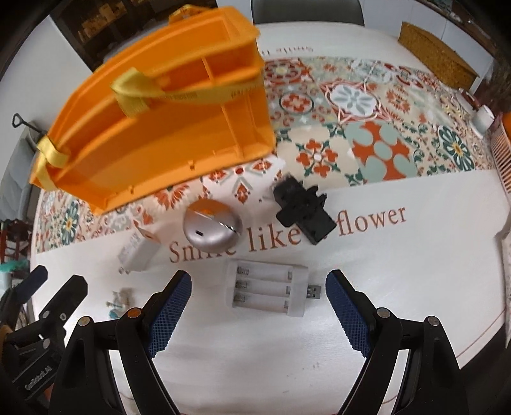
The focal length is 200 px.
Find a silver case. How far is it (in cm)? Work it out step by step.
Position in the image: (211, 228)
Opposite edges: (203, 251), (220, 202)
Apparent span = √((220 − 203)² + (251 − 202)²) = 52 px
Physical span ≈ 5.0 cm
Depth = focal length × physical span / apparent span = 200 × 5.0 / 52 = 19.2 cm
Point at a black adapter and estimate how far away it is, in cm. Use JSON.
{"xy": [302, 210], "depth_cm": 15.4}
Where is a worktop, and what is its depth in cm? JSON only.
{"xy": [399, 287], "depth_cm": 16.1}
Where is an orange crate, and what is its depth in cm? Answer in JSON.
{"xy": [160, 121], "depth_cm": 14.2}
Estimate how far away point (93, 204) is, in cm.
20.0
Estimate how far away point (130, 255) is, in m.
0.176
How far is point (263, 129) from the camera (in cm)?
21.0
